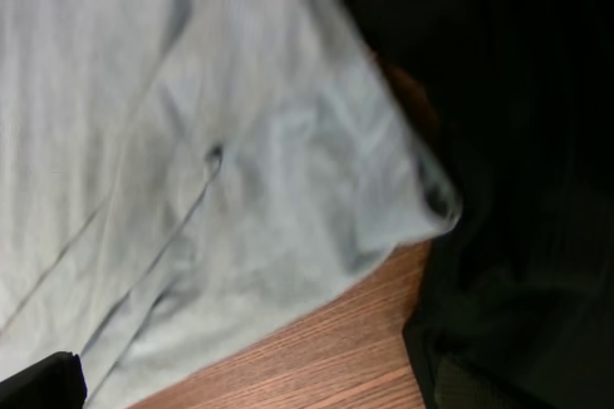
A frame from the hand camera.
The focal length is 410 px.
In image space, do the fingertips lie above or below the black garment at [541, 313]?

In the frame, the fingertips are below the black garment at [541, 313].

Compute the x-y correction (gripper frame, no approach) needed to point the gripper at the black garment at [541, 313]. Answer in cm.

Go 12.0 cm to the right and 3.5 cm down.

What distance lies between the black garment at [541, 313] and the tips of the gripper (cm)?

Distance is 14.3 cm.

